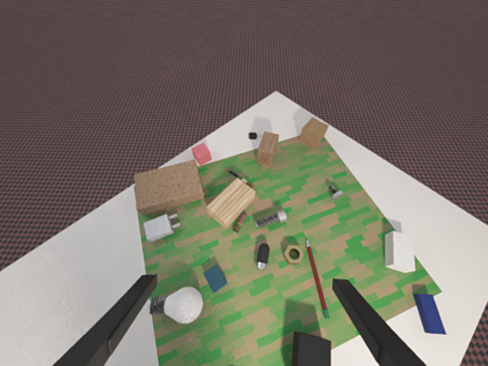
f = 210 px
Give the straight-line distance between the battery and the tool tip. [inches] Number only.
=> 12.6
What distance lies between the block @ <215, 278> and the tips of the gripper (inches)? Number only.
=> 11.5
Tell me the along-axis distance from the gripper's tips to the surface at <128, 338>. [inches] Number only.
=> 7.6
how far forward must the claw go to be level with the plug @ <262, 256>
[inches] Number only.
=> 10.2
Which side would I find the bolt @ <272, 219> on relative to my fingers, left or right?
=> right
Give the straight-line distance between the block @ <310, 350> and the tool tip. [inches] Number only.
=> 11.1
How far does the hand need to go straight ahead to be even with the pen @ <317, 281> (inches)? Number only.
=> 9.6
